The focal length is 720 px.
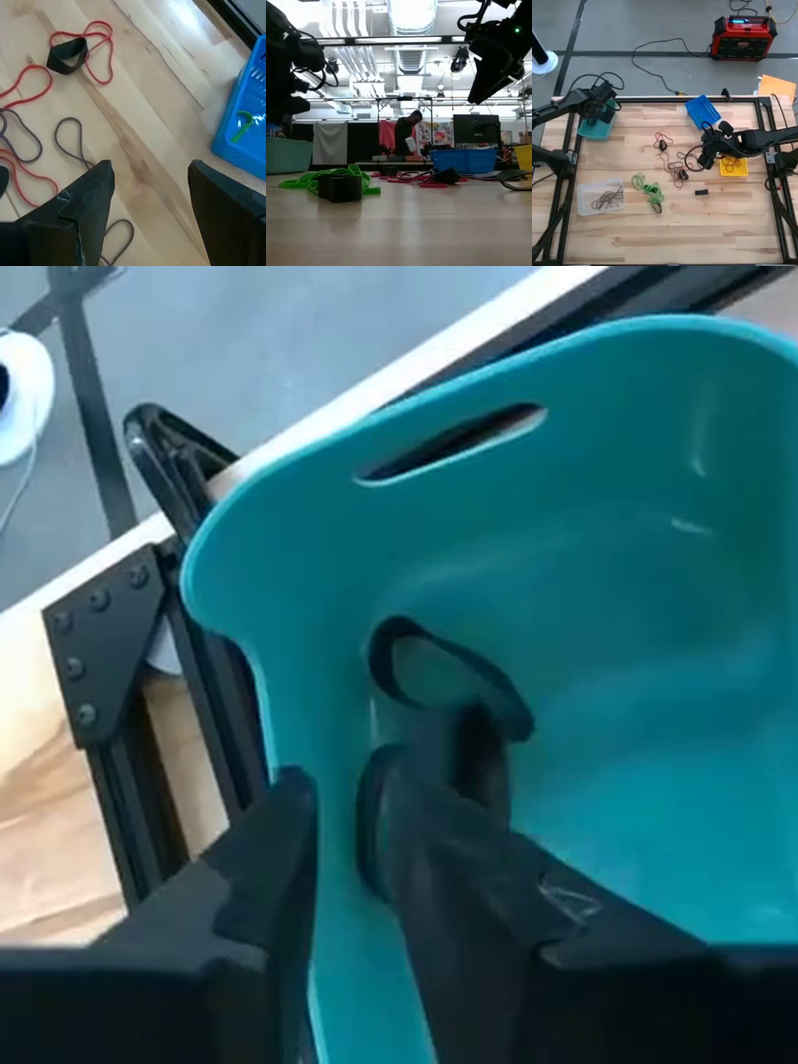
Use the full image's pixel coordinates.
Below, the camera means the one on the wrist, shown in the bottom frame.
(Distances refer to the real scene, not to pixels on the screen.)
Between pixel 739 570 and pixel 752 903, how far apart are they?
0.285 feet

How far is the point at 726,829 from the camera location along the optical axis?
204mm

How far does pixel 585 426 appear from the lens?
0.578ft

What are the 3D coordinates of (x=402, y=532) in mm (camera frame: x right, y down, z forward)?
(0, -38, 209)

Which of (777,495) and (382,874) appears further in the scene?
(382,874)

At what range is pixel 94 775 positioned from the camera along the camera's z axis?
257 millimetres

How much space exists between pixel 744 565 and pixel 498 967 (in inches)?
6.55

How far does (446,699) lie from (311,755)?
0.047 meters

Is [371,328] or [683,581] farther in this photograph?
[371,328]

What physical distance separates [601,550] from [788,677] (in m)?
0.057

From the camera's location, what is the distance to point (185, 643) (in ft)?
0.803

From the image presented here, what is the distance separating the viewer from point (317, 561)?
0.660 ft

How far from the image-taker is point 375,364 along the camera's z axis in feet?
3.721

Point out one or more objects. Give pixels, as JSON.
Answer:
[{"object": "dark rubber band", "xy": [444, 681]}]

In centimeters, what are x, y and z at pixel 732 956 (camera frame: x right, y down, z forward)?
(1.6, 1.4, 3.8)

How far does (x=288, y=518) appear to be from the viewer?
183 mm

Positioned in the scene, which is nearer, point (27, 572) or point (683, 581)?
point (683, 581)

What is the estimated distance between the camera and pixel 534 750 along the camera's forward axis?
222 millimetres
